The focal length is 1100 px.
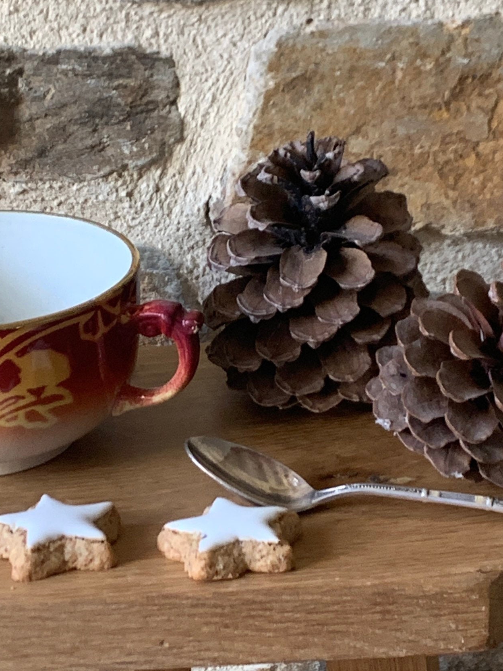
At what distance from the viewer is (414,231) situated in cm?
62

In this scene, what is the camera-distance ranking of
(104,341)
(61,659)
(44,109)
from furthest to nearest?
(44,109)
(104,341)
(61,659)

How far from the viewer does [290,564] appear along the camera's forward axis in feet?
1.31

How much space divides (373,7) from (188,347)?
0.23 metres

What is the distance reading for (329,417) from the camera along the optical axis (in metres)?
0.52

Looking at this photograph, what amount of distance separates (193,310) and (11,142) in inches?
6.7

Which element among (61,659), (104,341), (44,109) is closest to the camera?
(61,659)

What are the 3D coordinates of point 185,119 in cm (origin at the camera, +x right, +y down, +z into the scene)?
(-4, -12, 60)

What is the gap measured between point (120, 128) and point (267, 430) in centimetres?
19

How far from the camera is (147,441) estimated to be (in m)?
0.50

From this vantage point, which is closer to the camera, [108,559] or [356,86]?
[108,559]

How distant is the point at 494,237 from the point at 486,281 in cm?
5

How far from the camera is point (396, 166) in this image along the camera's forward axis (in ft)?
2.00

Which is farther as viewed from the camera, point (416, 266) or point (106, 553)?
point (416, 266)

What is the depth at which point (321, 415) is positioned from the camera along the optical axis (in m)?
0.52

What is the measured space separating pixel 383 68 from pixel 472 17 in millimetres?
52

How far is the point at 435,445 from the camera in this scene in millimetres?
453

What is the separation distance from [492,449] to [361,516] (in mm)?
59

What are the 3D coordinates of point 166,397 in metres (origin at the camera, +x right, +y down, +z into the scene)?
(-0.04, 0.03, 0.48)

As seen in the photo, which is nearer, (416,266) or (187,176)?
(416,266)

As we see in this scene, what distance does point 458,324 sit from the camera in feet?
1.49

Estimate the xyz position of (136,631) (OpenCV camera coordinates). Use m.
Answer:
(-0.04, 0.10, 0.38)

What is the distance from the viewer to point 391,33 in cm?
59
